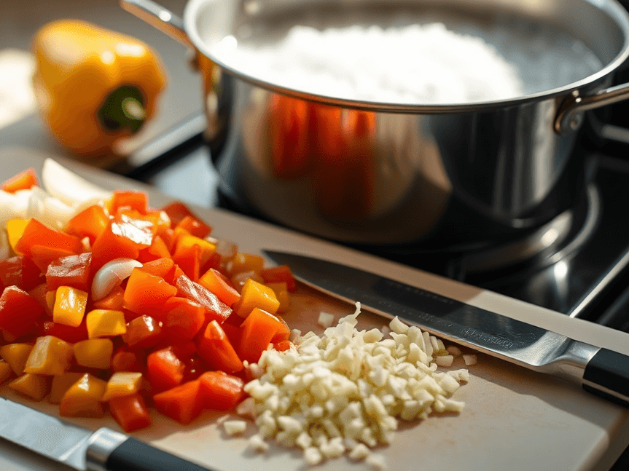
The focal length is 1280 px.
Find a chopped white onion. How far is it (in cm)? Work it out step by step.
Position in the image: (69, 185)
Opposite edges: (41, 171), (107, 198)
Size in the image = sqrt((107 - 41)**2 + (198 - 171)**2) = 71 px
Real size ~ 4.0 cm
Distance = focal length * real size / size in the image = 1280 * 4.0 / 71 = 72.1 cm
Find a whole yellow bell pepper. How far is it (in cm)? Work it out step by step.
Position in the image: (94, 86)
Opposite edges: (55, 22), (125, 136)
Size in the image = sqrt((125 - 55)**2 + (136 - 22)**2) = 134 px
Real size ~ 8.6 cm
Distance = focal length * real size / size in the image = 1280 * 8.6 / 134 = 82.1 cm
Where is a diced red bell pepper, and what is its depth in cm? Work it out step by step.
Position in the image: (46, 239)
Opposite edges: (20, 236), (81, 243)
Size in the image = sqrt((81 - 20)**2 + (243 - 236)**2) = 61 px
Real size ~ 3.1 cm
Distance = focal length * real size / size in the image = 1280 * 3.1 / 61 = 65.0 cm
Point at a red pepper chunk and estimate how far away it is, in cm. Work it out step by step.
Position in the image: (202, 298)
Opposite edges: (176, 279), (227, 317)
Size in the image = sqrt((227 - 176)**2 + (317 - 279)**2) = 64 px
Real size ~ 3.0 cm
Distance = focal length * real size / size in the image = 1280 * 3.0 / 64 = 60.0 cm
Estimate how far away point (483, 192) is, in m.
0.66
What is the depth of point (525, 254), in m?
0.70
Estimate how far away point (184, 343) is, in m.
0.60
